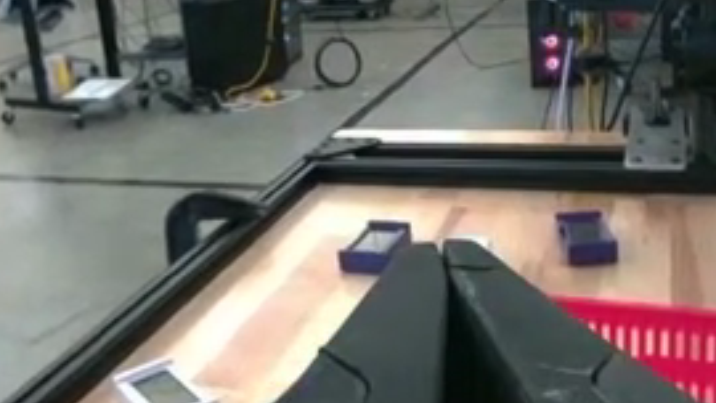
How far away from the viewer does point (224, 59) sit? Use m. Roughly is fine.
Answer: 4.3
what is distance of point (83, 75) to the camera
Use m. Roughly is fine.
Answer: 4.7
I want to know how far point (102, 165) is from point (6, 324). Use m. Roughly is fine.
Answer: 1.3
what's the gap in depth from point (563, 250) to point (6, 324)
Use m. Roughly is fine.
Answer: 1.8
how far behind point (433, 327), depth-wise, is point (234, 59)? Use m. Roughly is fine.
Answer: 4.3
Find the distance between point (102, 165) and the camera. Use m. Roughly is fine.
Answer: 3.6
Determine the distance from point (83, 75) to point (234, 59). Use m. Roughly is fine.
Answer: 0.9
